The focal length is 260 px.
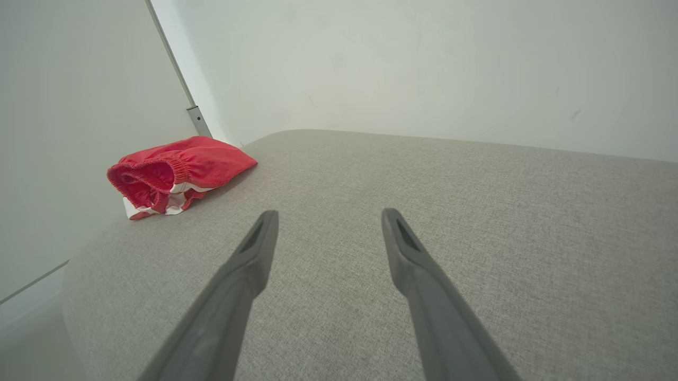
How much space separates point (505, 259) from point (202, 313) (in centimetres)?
19.3

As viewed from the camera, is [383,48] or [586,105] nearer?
[586,105]

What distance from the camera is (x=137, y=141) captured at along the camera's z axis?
0.893 m

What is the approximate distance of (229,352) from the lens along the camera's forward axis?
0.065m

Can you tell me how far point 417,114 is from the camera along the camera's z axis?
1.891 ft

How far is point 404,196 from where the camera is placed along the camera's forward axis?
0.269m

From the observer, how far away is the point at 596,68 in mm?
371

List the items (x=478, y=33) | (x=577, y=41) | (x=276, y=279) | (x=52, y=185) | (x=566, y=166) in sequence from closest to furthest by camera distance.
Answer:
(x=276, y=279) < (x=566, y=166) < (x=577, y=41) < (x=478, y=33) < (x=52, y=185)

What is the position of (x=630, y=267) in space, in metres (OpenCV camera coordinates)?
(0.185, 0.037, 0.157)

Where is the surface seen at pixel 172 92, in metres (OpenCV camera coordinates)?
(-0.622, -0.436, 0.944)

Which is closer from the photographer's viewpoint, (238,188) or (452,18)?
(238,188)

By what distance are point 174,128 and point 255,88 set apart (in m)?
0.386

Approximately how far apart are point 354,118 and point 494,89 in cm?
32.4

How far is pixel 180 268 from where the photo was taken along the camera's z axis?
0.270 metres

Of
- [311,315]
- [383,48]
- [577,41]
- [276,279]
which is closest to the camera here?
[311,315]

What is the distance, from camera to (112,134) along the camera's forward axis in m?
0.833

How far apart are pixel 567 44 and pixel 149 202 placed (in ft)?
2.152

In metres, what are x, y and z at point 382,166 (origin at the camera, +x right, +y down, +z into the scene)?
(0.053, -0.056, 0.332)

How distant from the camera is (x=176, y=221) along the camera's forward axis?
347 mm

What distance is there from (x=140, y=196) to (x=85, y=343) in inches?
7.51

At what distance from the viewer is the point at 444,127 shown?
55.7 cm

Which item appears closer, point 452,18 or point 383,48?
point 452,18

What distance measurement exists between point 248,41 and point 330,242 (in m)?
0.787
